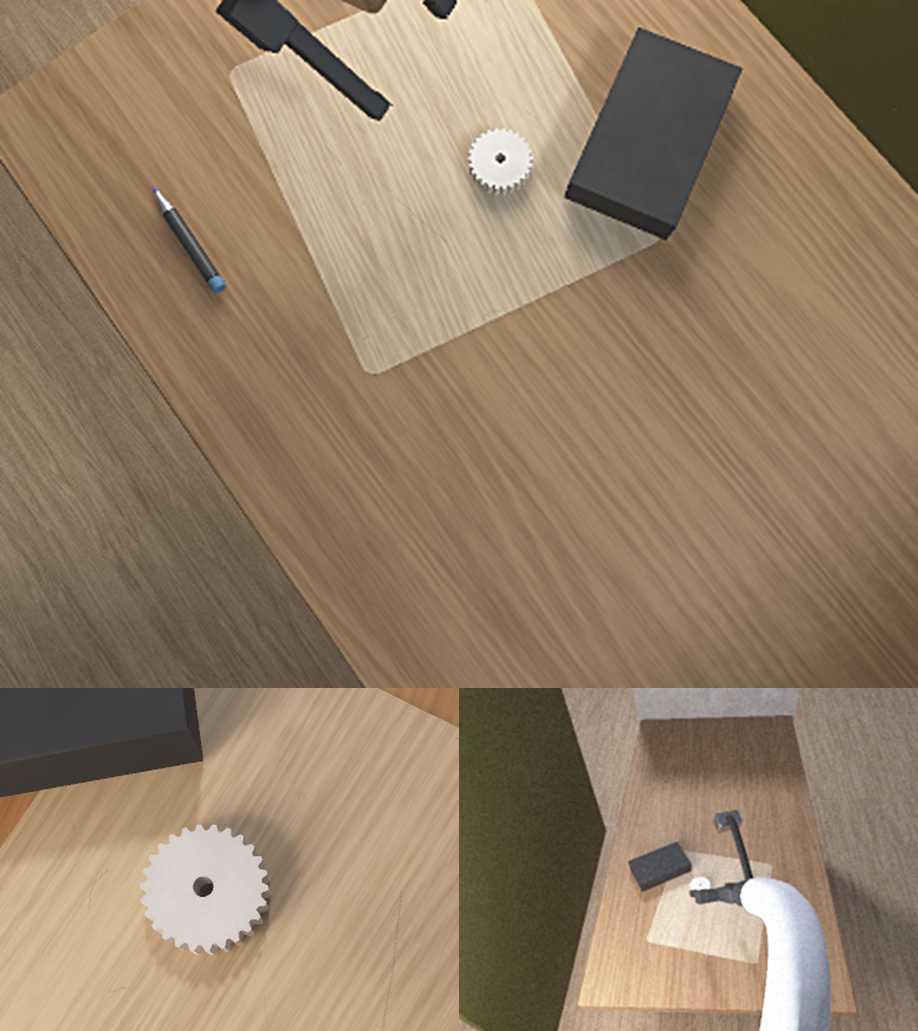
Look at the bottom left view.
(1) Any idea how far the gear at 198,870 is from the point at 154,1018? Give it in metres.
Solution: Approx. 0.060 m.
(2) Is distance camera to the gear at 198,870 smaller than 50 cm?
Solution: Yes.
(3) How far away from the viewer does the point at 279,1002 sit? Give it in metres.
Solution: Approx. 0.242 m.
